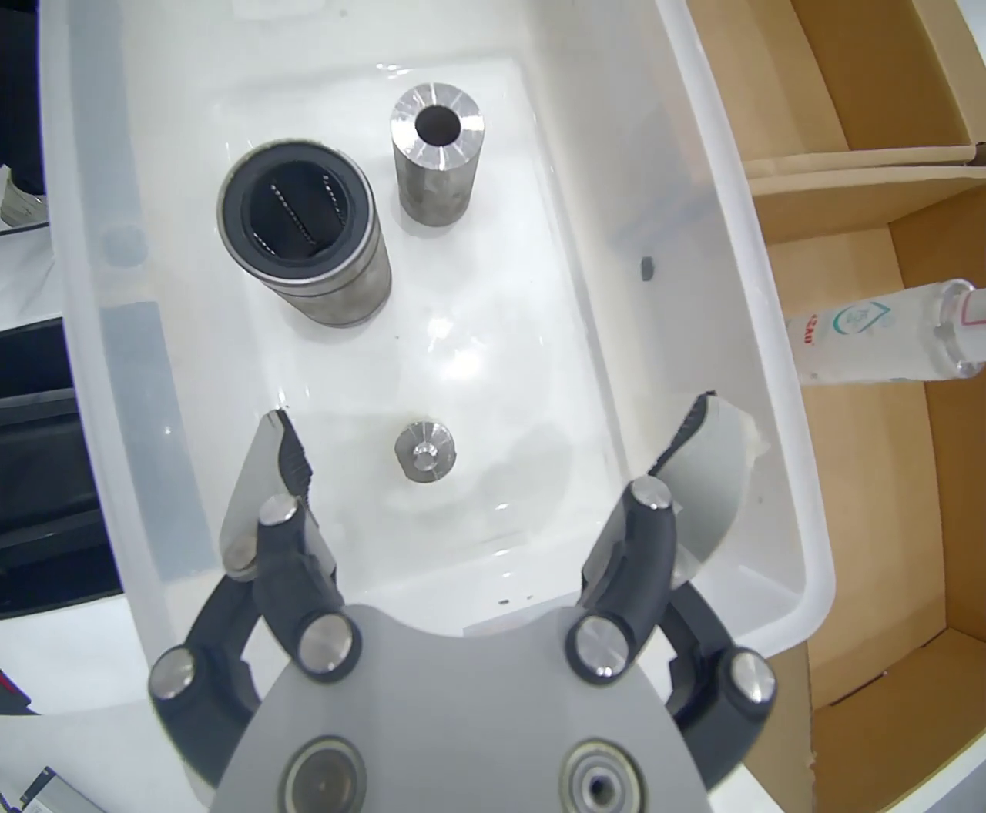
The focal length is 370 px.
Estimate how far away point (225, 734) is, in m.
0.058
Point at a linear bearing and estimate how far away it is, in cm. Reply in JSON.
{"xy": [303, 232], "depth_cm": 15.9}
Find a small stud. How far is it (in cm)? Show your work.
Location: (425, 452)
Endpoints: (415, 422), (436, 480)
Size in pixels = sqrt((436 - 415)^2 + (480 - 422)^2) = 62 px
Actual size ≈ 2.4 cm
Depth = focal length * actual size / size in pixels = 370 * 2.4 / 62 = 14.3 cm
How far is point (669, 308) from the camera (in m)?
0.143
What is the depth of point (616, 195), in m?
0.157
